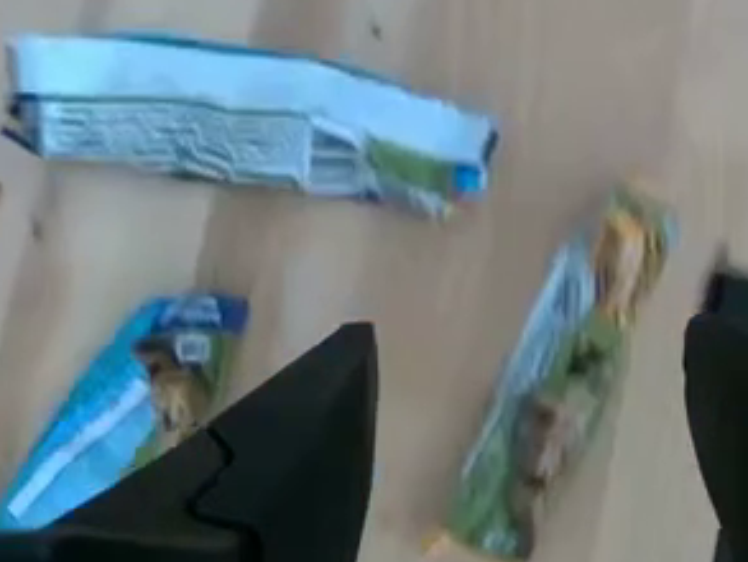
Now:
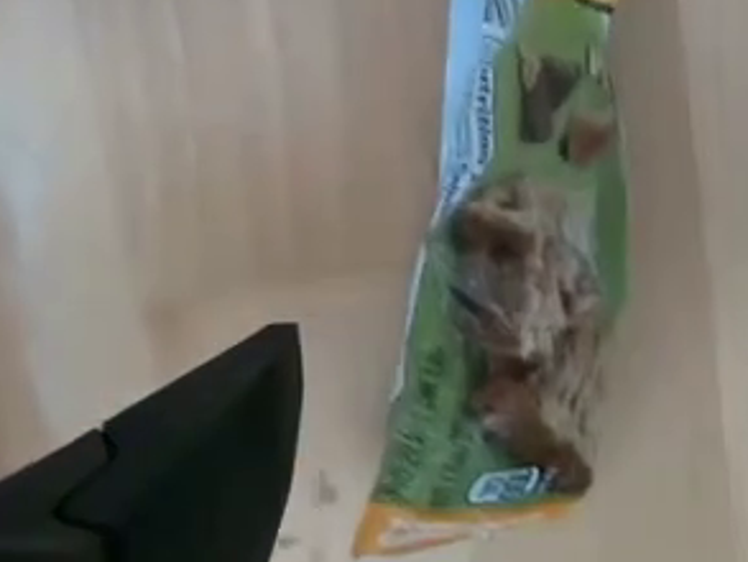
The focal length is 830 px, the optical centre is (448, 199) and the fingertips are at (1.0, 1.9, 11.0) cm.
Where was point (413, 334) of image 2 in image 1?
[486, 442]
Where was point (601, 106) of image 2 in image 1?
[612, 370]
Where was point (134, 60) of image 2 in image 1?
[385, 269]
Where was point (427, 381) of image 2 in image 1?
[486, 470]
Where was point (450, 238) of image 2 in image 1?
[517, 405]
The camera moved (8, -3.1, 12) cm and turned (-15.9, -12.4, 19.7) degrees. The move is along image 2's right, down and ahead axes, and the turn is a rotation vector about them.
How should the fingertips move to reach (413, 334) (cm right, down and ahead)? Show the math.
In image 1: (486, 442)
Lens distortion: small
Corrected for the turn = (486, 442) rotated by (15.9, 12.4, -19.7) degrees = (705, 156)
Shift in x = 705 - 413 = 292 px
Pixels from centre = 705 - 448 = 257 px
Depth = (focal length × move right - pixels from centre × move ahead) / shift = (830 × 8 - 257 × 12) / 292 = (6640 - 3084) / 292 = 3556 / 292 = 12.2 cm
Right of the camera = (x - centre x) × depth / focal length = (413 - 448) × 12.2 / 830 = -0.5 cm
Down from the camera = (y - centre y) × depth / focal length = (334 - 199) × 12.2 / 830 = 2.0 cm
Offset = (right, down, depth) - fingertips = (-0.5, 2.0, 12.2) - (1.0, 1.9, 11.0) = (-1.5, 0.1, 1.2) cm
Between the fingers? maybe
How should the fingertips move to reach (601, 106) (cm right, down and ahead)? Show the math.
In image 1: (612, 370)
Lens distortion: small
Corrected for the turn = (612, 370) rotated by (15.9, 12.4, -19.7) degrees = (817, 43)
Shift in x = 817 - 601 = 216 px
Pixels from centre = 817 - 448 = 369 px
Depth = (focal length × move right - pixels from centre × move ahead) / shift = (830 × 8 - 369 × 12) / 216 = (6640 - 4428) / 216 = 2212 / 216 = 10.2 cm
Right of the camera = (x - centre x) × depth / focal length = (601 - 448) × 10.2 / 830 = 1.9 cm
Down from the camera = (y - centre y) × depth / focal length = (106 - 199) × 10.2 / 830 = -1.1 cm
Offset = (right, down, depth) - fingertips = (1.9, -1.1, 10.2) - (1.0, 1.9, 11.0) = (0.9, -3.0, -0.8) cm
Between the fingers? no
